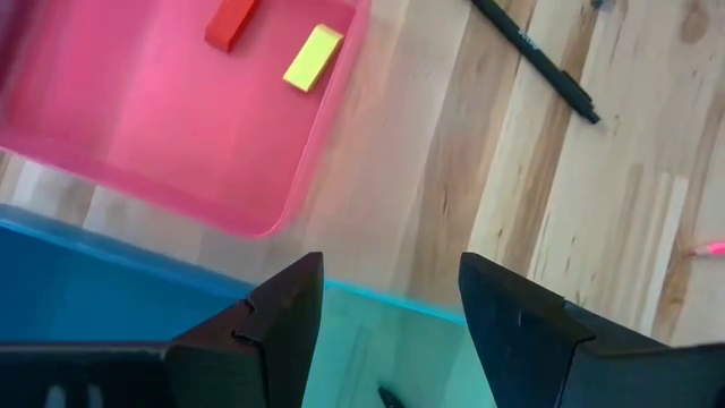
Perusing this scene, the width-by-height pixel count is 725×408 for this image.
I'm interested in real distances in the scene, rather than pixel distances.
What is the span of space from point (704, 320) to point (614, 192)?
0.333 ft

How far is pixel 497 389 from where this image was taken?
85 mm

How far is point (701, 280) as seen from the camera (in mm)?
244

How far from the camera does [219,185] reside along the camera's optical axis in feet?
0.857

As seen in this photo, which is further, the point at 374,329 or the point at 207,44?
the point at 207,44

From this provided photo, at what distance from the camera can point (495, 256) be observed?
0.251 metres

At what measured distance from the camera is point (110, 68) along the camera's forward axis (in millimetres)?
270

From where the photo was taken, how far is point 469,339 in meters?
0.247

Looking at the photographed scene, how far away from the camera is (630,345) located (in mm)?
59

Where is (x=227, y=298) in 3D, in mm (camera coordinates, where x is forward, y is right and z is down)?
(254, -96, 63)

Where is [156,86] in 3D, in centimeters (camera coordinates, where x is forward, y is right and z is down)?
(26.8, -15.3, -8.9)

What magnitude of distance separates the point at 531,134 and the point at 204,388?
0.869ft

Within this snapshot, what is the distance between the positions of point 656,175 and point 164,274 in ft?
1.146

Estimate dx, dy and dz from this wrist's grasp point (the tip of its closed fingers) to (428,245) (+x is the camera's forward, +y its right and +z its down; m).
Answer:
(0.144, 0.034, 0.007)

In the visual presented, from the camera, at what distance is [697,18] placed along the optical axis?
0.257 meters

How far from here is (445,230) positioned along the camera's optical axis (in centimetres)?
25.4

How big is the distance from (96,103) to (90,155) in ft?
0.129

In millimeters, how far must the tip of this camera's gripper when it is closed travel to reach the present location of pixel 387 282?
147

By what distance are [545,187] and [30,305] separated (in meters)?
0.372

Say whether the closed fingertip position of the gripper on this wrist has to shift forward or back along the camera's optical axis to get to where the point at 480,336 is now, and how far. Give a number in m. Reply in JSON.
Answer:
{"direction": "back", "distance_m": 0.017}

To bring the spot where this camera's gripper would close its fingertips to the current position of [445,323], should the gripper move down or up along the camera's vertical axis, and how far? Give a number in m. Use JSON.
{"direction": "down", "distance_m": 0.059}

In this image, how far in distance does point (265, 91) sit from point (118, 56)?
115 mm

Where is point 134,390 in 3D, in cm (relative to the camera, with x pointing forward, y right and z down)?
(3.6, -2.3, 1.8)
